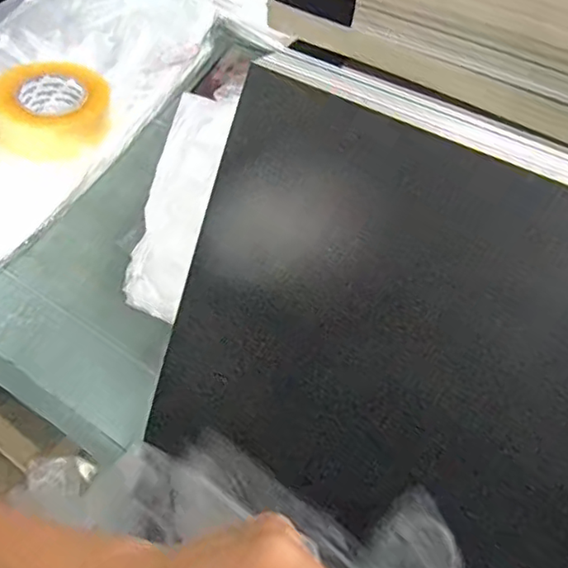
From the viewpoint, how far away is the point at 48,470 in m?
0.479

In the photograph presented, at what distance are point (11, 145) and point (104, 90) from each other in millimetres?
125

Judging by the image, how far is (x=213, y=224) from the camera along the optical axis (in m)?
0.333

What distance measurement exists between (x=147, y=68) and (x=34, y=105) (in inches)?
6.29

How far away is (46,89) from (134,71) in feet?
0.400

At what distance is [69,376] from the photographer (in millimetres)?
521

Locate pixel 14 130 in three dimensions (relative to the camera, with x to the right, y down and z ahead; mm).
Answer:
(-309, -175, 622)

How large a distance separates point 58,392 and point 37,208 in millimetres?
206

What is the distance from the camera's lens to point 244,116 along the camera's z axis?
0.303 metres

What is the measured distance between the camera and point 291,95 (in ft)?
1.002

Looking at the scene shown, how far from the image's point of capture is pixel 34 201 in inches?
23.61

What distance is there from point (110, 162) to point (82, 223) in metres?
0.097

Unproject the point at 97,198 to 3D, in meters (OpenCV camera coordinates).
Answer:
(-0.208, -0.095, 0.622)

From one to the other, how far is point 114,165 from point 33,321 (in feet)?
0.702

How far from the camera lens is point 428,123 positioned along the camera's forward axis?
324 mm

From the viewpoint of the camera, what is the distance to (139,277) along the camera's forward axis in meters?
0.527

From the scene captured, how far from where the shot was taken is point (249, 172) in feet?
1.059

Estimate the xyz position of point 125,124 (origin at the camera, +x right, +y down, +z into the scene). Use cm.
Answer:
(-19.5, -19.4, 67.7)
